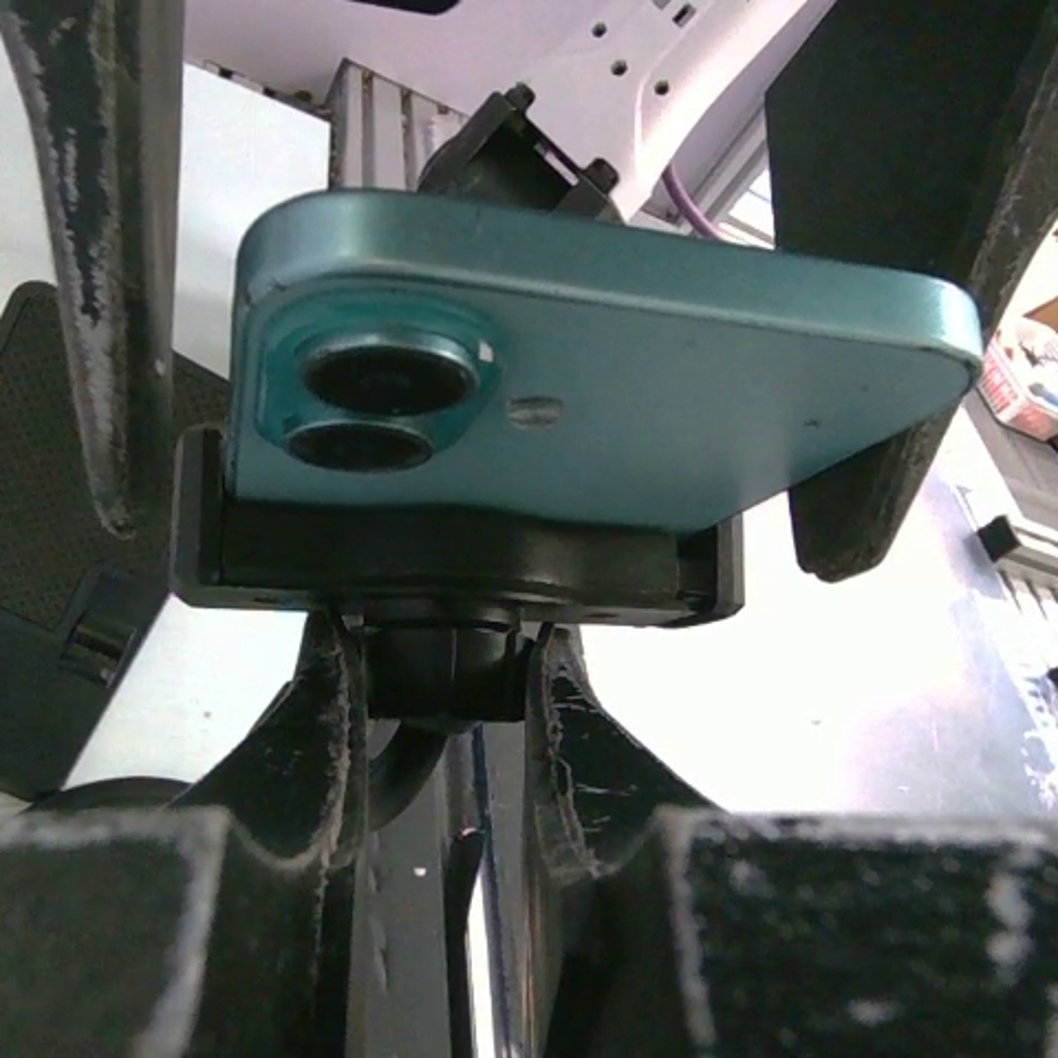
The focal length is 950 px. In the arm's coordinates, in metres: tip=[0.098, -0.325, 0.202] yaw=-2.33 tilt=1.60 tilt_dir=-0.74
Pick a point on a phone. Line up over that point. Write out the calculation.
Phone: pixel (565, 369)
Where the gripper would land: (174, 979)
Gap right in the image ≈ -0.022 m (measured parallel to the ground, though from here the point appears right of the landing spot)
Gap up in the image ≈ -0.019 m (measured parallel to the ground, though from here the point appears above the landing spot)
Image right, in the arm's axes = (cos(yaw), sin(yaw)) = (cos(-2.33), sin(-2.33)) = (-0.688, -0.725)
Image up, in the arm's axes = (-sin(yaw), cos(yaw)) = (0.725, -0.688)
Move = gap right × image right + gap up × image up = -0.022 × (-0.688, -0.725) + (-0.019) × (0.725, -0.688) = (0.001, 0.029) m
New position = tip + move = (0.098, -0.325) + (0.001, 0.029) = (0.099, -0.296) m
Distance to move = √(0.001² + 0.029²) = 0.029 m
Lined up before moving (within 0.02 m)? 0.029 ≥ 0.02, so no
